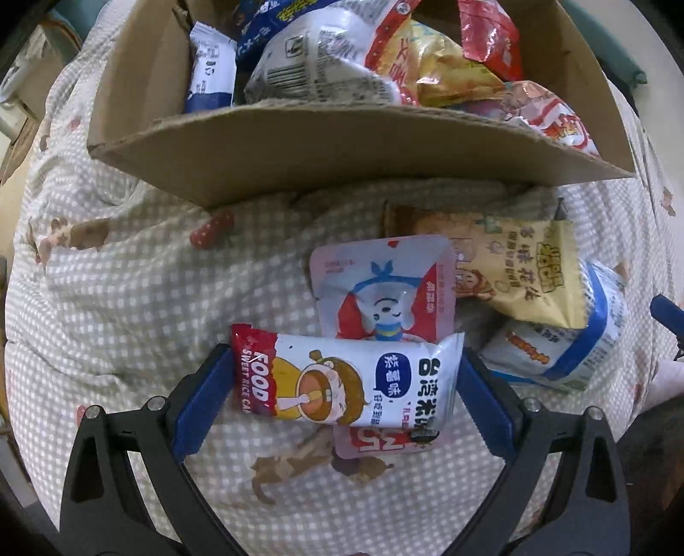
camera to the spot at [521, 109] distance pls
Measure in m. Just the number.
0.110

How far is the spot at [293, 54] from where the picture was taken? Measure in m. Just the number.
0.067

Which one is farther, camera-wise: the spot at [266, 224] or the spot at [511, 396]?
spot at [266, 224]

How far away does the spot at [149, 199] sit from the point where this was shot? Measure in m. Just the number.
0.107

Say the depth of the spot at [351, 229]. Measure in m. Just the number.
0.114

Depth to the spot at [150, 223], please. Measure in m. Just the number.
0.105

